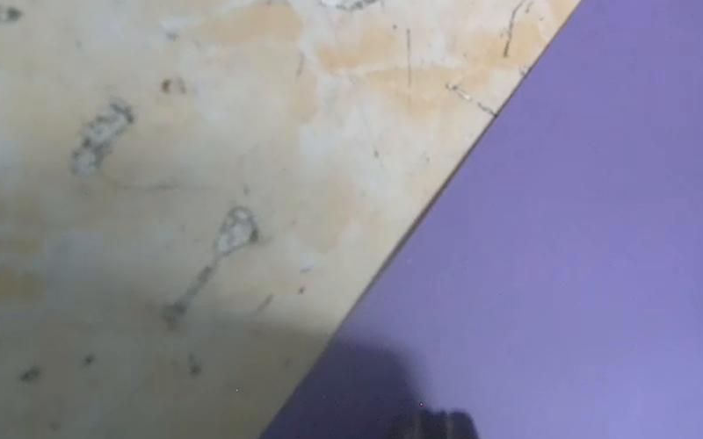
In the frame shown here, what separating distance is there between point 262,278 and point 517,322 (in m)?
0.048

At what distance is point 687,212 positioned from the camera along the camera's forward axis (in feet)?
0.424

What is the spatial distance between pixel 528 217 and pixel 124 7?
0.077 m

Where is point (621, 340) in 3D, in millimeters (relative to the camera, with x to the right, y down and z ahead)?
(57, 24, 123)

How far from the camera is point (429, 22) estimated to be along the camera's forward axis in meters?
0.103

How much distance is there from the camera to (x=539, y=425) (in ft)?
0.379

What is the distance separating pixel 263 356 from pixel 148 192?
0.093 ft

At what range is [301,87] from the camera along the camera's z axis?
3.74 inches

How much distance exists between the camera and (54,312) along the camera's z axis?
86 mm

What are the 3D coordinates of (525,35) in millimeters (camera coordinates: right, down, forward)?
(35, -35, 111)

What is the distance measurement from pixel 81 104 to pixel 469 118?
0.062 metres

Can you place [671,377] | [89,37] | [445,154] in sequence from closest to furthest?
[89,37], [445,154], [671,377]

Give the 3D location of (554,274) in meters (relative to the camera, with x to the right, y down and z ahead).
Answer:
(0.040, 0.010, 0.115)

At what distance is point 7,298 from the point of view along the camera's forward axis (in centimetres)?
8.4

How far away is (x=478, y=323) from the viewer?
10.9 centimetres

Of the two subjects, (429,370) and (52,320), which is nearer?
(52,320)

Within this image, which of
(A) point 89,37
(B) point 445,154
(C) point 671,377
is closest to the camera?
(A) point 89,37

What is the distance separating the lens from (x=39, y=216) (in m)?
0.084

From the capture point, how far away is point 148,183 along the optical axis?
0.290 feet

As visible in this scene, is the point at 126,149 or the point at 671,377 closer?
the point at 126,149

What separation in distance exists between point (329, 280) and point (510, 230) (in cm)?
3.6

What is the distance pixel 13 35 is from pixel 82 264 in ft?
0.096

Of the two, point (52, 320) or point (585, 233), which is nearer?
point (52, 320)
